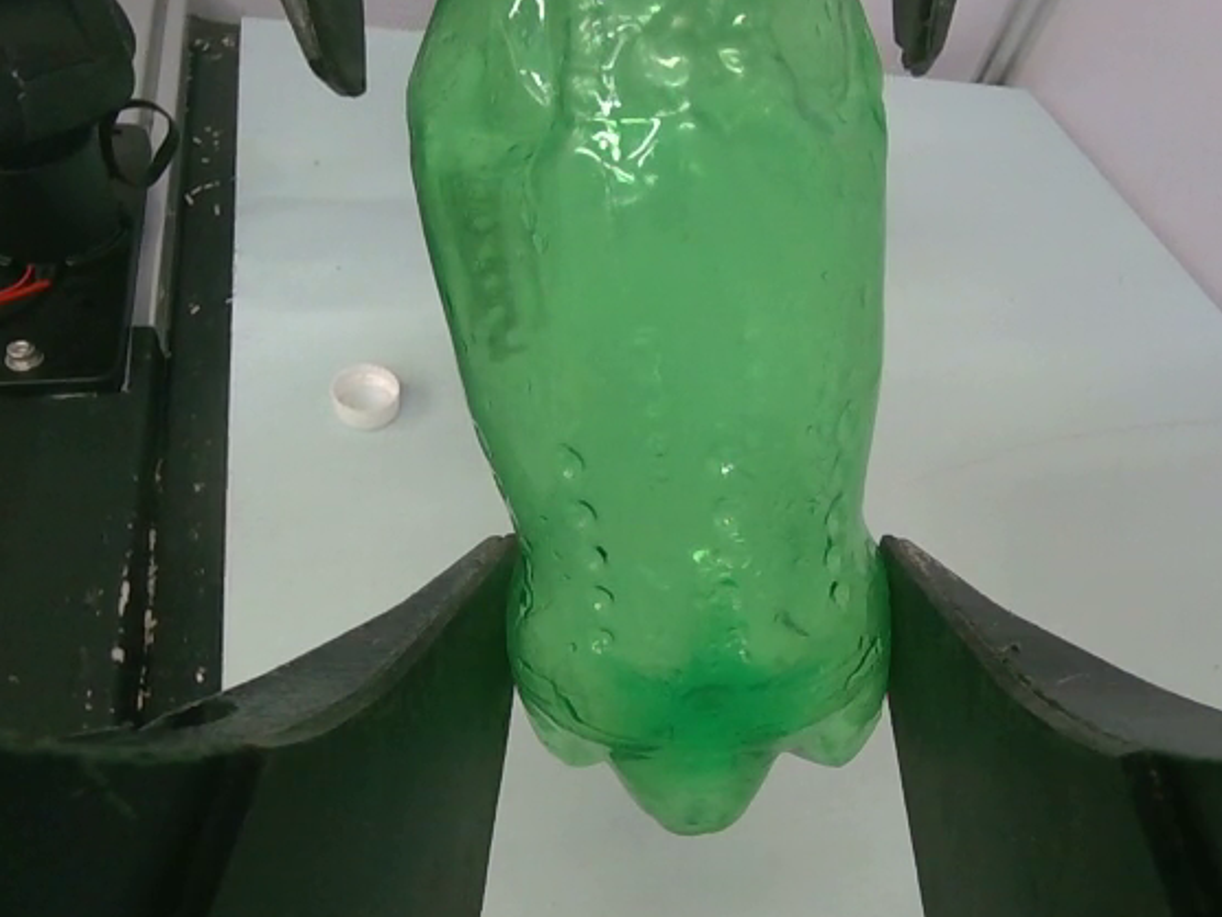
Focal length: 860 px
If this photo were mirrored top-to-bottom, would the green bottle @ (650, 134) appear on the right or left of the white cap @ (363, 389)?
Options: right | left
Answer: right
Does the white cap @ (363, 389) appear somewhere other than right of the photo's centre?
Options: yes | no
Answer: yes
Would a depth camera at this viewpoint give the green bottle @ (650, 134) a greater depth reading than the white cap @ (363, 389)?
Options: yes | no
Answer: no
